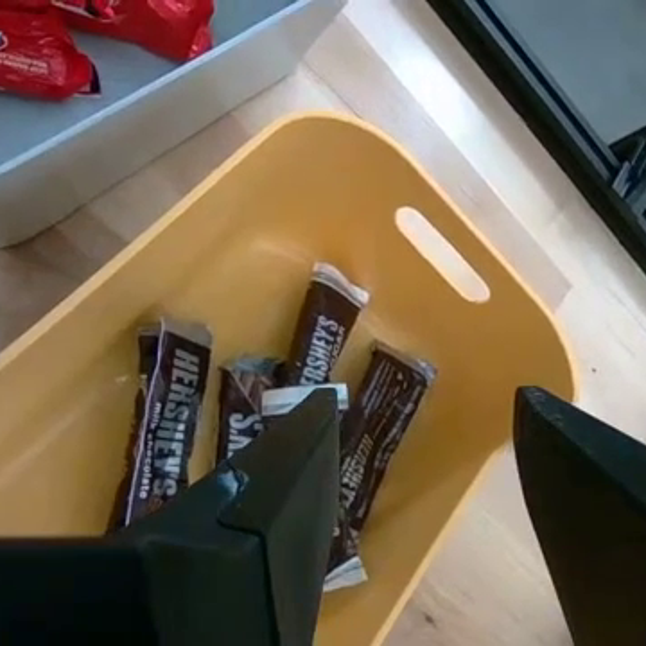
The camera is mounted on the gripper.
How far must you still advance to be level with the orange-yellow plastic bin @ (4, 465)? Around 6.5 cm.
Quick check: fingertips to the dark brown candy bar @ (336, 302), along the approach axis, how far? Around 13.6 cm.
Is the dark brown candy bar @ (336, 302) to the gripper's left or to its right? Left.
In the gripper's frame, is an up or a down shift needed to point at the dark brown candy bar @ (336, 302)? Down.
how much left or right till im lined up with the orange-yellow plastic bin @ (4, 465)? 13.6 cm to the left.
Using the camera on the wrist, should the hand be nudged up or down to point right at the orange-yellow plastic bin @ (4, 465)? Down.
